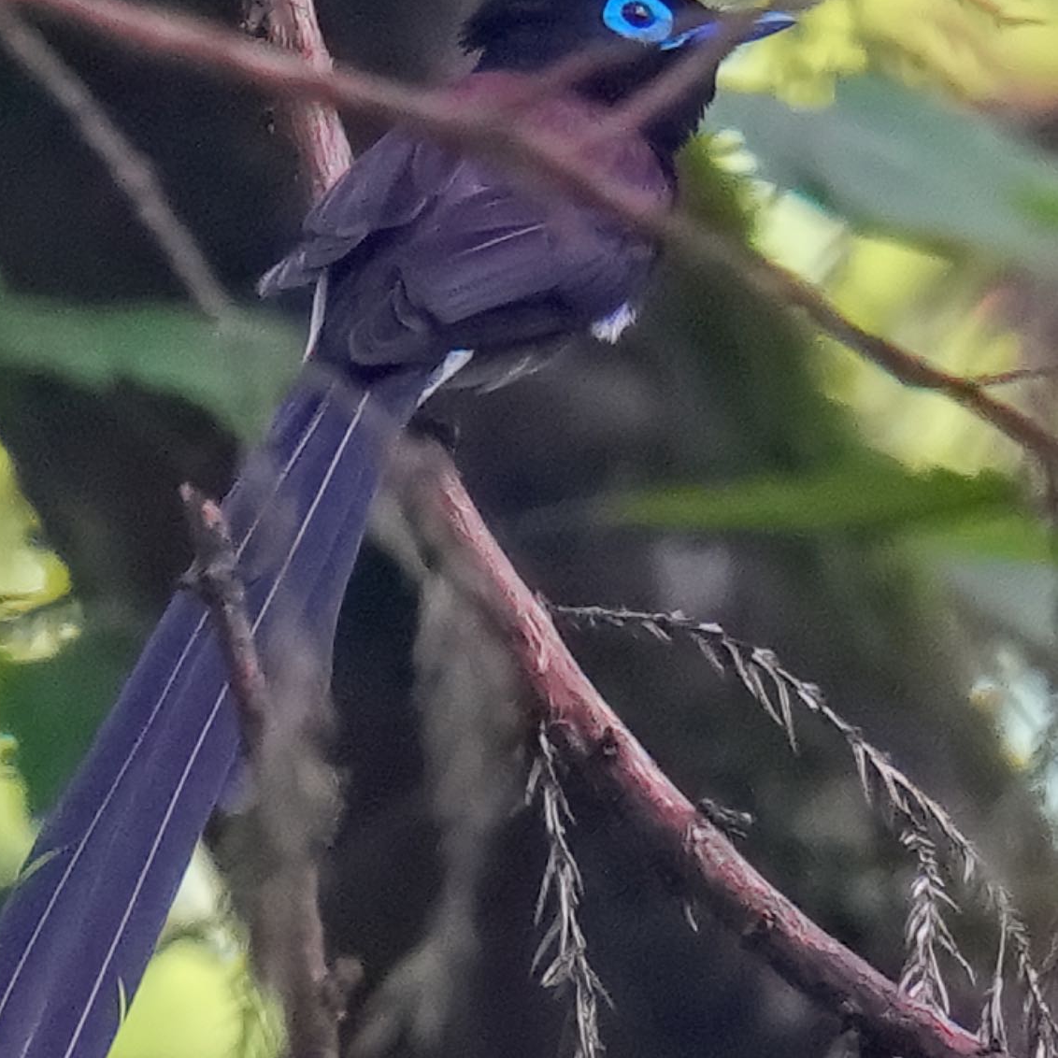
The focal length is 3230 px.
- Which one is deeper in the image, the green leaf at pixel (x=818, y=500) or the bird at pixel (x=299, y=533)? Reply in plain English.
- The bird, by depth.
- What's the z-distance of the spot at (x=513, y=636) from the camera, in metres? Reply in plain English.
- Its depth is about 0.637 m.
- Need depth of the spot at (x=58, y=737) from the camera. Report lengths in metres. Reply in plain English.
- Maybe 0.599 m.
